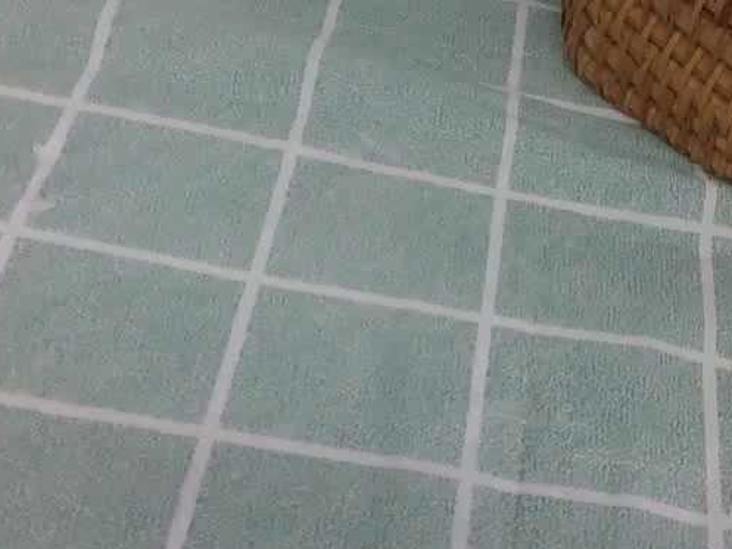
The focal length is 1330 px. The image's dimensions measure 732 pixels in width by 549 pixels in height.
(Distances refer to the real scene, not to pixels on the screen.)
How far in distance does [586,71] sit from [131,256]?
0.405ft

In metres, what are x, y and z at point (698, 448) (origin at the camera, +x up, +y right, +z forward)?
(-0.034, 0.064, 0.252)

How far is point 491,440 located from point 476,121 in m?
0.093

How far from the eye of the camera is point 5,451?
236mm

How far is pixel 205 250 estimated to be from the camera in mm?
273

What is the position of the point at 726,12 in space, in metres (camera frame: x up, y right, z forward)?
(0.057, 0.079, 0.285)

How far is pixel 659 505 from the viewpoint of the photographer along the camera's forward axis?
0.242 metres

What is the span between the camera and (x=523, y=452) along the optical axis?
0.247m

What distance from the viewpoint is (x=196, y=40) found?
319 mm

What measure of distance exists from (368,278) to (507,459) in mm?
50

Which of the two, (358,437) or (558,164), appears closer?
(358,437)

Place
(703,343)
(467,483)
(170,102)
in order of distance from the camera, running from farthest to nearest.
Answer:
1. (170,102)
2. (703,343)
3. (467,483)

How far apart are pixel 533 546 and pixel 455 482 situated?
0.019m

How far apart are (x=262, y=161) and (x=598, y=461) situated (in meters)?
0.100

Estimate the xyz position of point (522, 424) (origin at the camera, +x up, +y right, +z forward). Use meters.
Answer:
(-0.029, 0.030, 0.251)

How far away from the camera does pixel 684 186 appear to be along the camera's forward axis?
0.304 m

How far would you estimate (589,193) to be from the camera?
29.8cm

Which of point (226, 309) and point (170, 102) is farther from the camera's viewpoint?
point (170, 102)

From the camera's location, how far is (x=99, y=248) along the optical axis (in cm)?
27.0

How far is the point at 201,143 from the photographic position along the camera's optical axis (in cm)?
29.5

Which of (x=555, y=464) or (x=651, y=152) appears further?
(x=651, y=152)

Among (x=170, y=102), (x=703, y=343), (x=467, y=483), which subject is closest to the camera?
(x=467, y=483)

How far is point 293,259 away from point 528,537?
77mm
